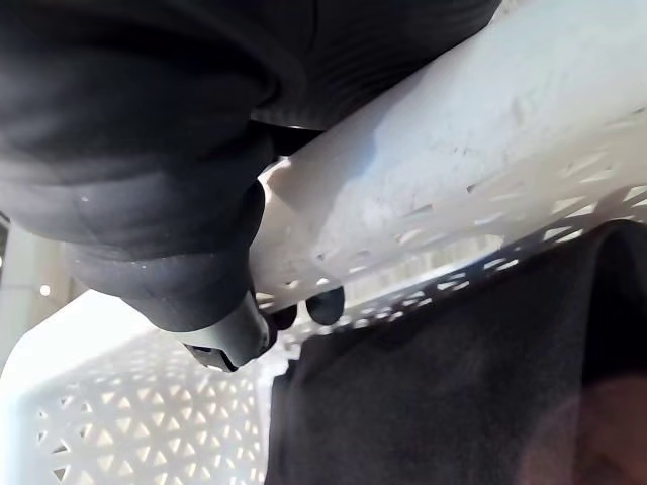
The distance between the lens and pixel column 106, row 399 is 14.5 centimetres.
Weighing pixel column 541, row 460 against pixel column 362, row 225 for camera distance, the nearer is pixel column 362, row 225.
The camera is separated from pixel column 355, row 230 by 7.6 centimetres.
